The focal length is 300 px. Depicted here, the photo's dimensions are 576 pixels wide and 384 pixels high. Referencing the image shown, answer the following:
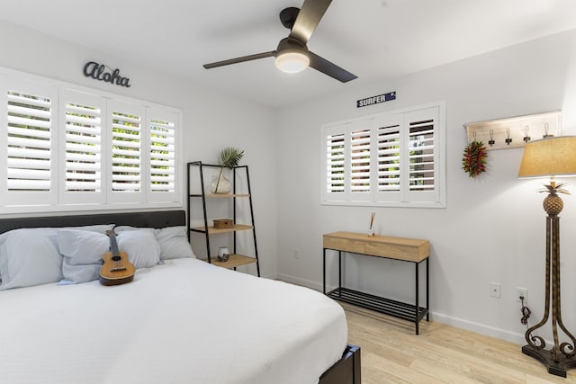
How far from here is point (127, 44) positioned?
2.48 m

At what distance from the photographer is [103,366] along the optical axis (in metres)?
0.98

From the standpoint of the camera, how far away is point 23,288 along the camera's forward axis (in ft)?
6.00

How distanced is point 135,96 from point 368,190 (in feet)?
8.55

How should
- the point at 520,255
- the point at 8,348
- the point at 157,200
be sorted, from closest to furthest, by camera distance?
the point at 8,348 < the point at 520,255 < the point at 157,200

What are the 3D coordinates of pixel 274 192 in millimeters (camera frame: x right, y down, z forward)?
(-189, 13, 4297)

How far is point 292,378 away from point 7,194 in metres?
2.41

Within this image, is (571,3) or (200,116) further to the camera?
(200,116)

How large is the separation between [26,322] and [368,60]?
3.01 meters

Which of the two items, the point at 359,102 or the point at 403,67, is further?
the point at 359,102

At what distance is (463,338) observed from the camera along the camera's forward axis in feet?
8.48

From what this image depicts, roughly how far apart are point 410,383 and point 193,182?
106 inches

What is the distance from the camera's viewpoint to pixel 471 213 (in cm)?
273

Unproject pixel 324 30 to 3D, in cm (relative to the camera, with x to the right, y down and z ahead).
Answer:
(28, -123, 225)

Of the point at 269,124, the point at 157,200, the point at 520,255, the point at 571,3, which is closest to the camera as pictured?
the point at 571,3

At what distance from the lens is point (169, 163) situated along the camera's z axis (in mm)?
3109

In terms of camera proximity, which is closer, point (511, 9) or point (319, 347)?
point (319, 347)

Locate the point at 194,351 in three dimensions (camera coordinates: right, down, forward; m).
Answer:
(-0.34, 0.58, 1.08)

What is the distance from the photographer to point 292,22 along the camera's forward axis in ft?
6.66

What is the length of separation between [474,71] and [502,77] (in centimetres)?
23

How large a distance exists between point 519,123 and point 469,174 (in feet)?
1.78

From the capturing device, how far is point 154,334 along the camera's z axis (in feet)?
3.90

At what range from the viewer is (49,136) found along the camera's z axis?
7.75ft
